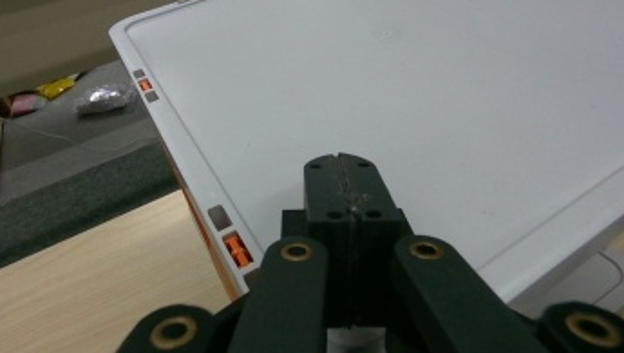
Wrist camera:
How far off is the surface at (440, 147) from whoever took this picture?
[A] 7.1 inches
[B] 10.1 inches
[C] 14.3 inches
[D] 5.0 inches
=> [D] 5.0 inches
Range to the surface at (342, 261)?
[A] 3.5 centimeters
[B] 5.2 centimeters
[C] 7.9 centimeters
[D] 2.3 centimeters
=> [C] 7.9 centimeters
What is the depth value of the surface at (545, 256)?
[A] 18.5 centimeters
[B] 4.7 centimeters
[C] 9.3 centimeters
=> [C] 9.3 centimeters
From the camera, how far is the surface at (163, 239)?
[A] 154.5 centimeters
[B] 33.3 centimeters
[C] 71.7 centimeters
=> [B] 33.3 centimeters
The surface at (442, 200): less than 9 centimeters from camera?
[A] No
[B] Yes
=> [A] No
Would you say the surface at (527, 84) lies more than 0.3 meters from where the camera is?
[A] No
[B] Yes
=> [A] No
